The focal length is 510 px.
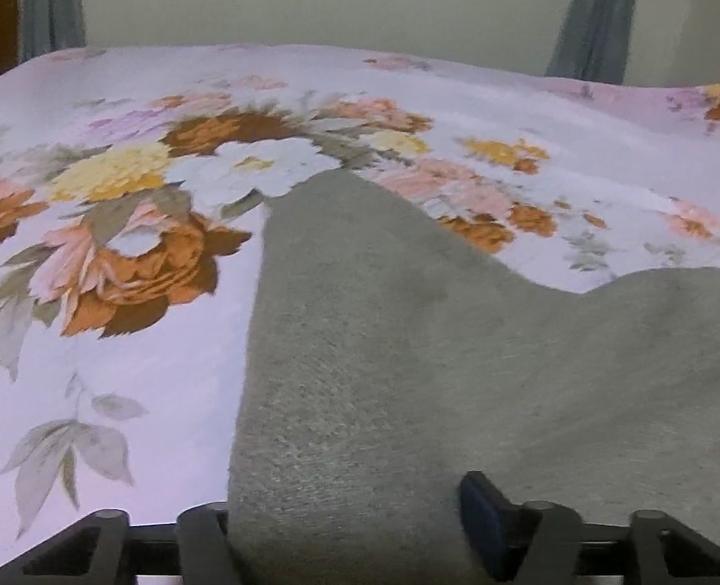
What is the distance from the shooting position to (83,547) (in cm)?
7.6

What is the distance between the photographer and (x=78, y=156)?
0.393 metres

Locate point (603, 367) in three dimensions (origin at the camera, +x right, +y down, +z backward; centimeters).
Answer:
(9.2, 2.7, -17.5)

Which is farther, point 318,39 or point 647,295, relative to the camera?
point 318,39

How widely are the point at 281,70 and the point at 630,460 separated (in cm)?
71.3

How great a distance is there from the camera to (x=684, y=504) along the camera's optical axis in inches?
5.17

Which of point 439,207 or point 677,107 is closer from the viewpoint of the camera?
point 439,207

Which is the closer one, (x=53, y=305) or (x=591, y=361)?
(x=591, y=361)

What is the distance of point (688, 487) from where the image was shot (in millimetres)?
135

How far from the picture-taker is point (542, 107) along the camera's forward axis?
2.294 feet

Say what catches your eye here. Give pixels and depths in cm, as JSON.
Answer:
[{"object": "pink floral bedspread", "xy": [38, 300], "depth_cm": 23.6}]

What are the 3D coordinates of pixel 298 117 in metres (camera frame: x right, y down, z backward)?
(-0.063, -0.181, -0.497)

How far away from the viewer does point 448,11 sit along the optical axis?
59.78 inches

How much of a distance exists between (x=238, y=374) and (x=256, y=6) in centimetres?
161.2

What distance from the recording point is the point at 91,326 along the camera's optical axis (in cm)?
22.4

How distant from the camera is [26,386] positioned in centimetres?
19.0

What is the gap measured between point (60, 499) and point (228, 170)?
10.88 inches

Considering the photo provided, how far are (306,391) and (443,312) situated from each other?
7.8 centimetres
